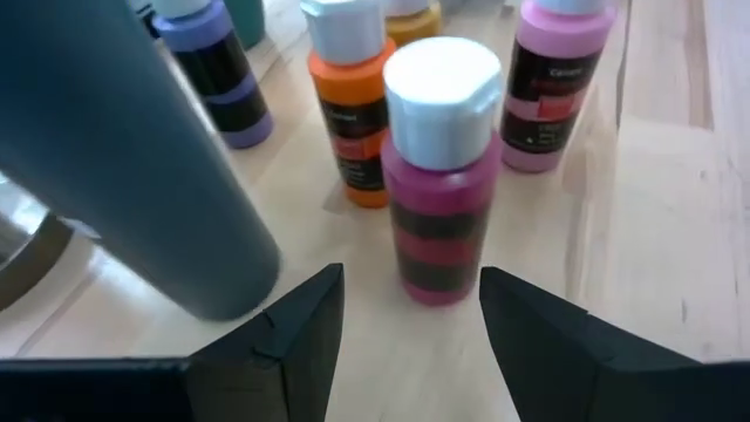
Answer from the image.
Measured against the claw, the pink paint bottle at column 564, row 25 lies right.
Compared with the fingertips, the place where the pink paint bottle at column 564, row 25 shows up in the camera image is higher.
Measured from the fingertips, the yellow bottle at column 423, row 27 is 10.1 cm away.
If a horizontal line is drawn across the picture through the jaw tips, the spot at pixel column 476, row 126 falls above it.
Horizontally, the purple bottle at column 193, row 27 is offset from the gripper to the left.
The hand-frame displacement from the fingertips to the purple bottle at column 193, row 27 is 9.4 cm left, 7.7 cm up and 9.2 cm forward.
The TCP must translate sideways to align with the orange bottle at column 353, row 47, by 1.9 cm left.
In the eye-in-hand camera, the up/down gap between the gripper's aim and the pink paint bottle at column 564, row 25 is 7.3 cm up.
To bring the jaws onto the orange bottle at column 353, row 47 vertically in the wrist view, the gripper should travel 6.5 cm up.
